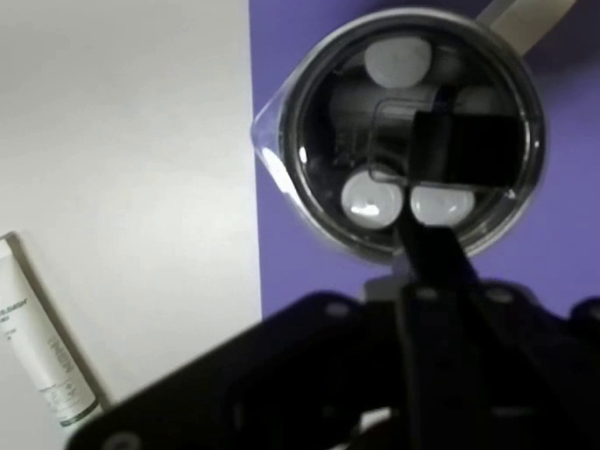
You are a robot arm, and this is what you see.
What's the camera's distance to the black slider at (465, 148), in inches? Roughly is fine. Roughly 8 inches from the viewpoint.
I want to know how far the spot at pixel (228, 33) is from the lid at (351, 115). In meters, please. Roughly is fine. It comes to 0.11 meters.
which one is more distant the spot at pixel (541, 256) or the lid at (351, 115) I think the spot at pixel (541, 256).
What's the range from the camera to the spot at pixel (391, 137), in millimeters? Close to 208 millimeters.
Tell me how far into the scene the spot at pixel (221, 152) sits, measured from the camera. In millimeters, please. Around 318 millimeters.
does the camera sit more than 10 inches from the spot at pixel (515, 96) No
